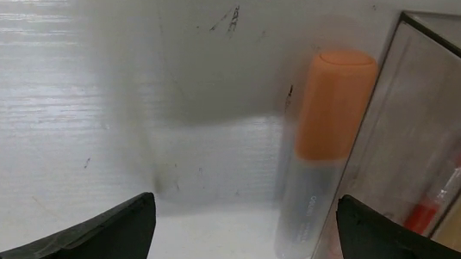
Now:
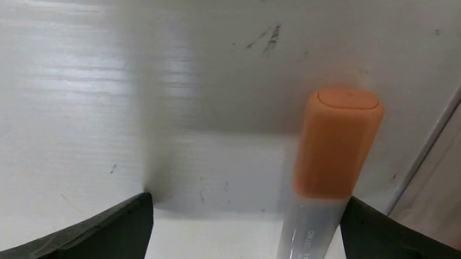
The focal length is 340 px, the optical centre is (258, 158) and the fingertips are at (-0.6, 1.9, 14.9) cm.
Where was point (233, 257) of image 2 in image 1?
[211, 248]
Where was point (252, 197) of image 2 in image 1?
[225, 180]
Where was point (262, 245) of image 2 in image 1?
[239, 231]
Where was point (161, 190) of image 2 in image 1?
[135, 182]
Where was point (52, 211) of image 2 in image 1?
[23, 216]
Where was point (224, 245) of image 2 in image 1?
[202, 235]
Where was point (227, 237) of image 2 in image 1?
[204, 225]
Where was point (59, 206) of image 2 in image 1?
[31, 208]
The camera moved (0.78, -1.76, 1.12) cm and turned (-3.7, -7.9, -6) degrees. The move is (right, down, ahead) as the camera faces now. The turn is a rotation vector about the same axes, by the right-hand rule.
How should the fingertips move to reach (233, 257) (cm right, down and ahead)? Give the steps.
In image 1: (211, 248)
Lens distortion: small
Without the rotation = (211, 248) rotated by (3.7, 7.9, 6) degrees = (251, 221)
Parallax in y = 221 - 257 = -36 px
Pixels from centre = 221 - 158 = 63 px
Depth = (focal length * move down - pixels from centre * move ahead) / parallax = (340 * (-1.76) - 63 * 1.12) / (-36) = (-598.4 - 70.56) / (-36) = -668.96 / (-36) = 18.6 cm
Right of the camera = (x - centre x) * depth / focal length = (233 - 258) * 18.6 / 340 = -1.4 cm
Down from the camera = (y - centre y) * depth / focal length = (257 - 158) * 18.6 / 340 = 5.4 cm
From the fingertips = (right, down, depth) - fingertips = (-1.4, 5.4, 18.6) - (-0.6, 1.9, 14.9) = (-0.8, 3.5, 3.7) cm
Would the fingertips close on that exact spot? no
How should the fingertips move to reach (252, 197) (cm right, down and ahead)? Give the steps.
In image 1: (225, 180)
Lens distortion: small
Without the rotation = (225, 180) rotated by (3.7, 7.9, 6) degrees = (271, 157)
Parallax in y = 157 - 197 = -40 px
Pixels from centre = 157 - 158 = -1 px
Depth = (focal length * move down - pixels from centre * move ahead) / parallax = (340 * (-1.76) - (-1) * 1.12) / (-40) = (-598.4 - (-1.12)) / (-40) = -597.28 / (-40) = 14.9 cm
Right of the camera = (x - centre x) * depth / focal length = (252 - 258) * 14.9 / 340 = -0.3 cm
Down from the camera = (y - centre y) * depth / focal length = (197 - 158) * 14.9 / 340 = 1.7 cm
From the fingertips = (right, down, depth) - fingertips = (-0.3, 1.7, 14.9) - (-0.6, 1.9, 14.9) = (0.3, -0.2, 0.0) cm
Would the fingertips close on that exact spot? yes
